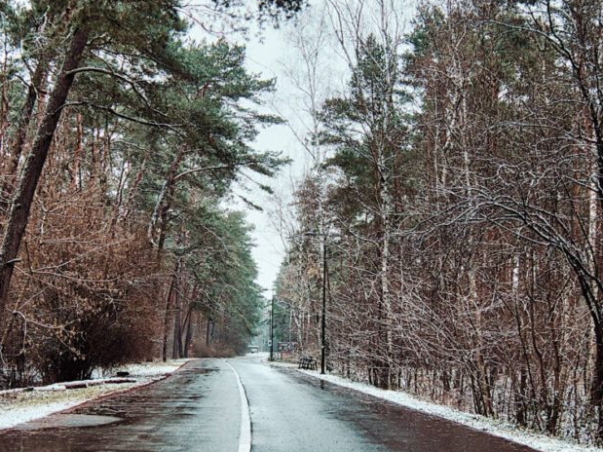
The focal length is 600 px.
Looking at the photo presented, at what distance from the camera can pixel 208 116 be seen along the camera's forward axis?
764 inches

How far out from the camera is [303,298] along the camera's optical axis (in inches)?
1550

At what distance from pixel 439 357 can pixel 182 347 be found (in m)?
48.4

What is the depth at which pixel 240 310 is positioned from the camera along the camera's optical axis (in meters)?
54.3

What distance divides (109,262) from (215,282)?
26476 millimetres

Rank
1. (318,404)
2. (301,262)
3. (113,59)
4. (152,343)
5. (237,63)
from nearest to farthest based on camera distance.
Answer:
(318,404)
(113,59)
(152,343)
(237,63)
(301,262)

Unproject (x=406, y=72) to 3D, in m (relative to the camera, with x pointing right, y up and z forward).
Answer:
(3.47, 5.14, 20.58)

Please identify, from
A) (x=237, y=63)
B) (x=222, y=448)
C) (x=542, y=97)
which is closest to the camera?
(x=222, y=448)

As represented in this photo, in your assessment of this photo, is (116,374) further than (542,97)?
Yes

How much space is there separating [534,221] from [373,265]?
11837 mm

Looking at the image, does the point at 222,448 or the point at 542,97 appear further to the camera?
the point at 542,97

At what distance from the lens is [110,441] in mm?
7240

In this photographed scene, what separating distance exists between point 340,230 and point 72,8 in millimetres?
23370

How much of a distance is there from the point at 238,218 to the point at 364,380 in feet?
114

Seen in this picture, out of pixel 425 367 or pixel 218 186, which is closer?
pixel 425 367

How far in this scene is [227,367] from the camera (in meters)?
31.7

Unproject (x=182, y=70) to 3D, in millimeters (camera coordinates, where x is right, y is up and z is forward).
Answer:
(-2728, 3554, 13499)

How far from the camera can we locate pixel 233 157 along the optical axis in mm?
20694

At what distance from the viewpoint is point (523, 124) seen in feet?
27.2

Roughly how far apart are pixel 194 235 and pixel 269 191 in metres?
11.3

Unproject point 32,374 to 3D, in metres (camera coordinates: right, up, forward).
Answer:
(-7.77, -4.30, 16.51)

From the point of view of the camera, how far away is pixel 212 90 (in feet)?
100

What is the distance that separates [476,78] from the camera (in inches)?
603
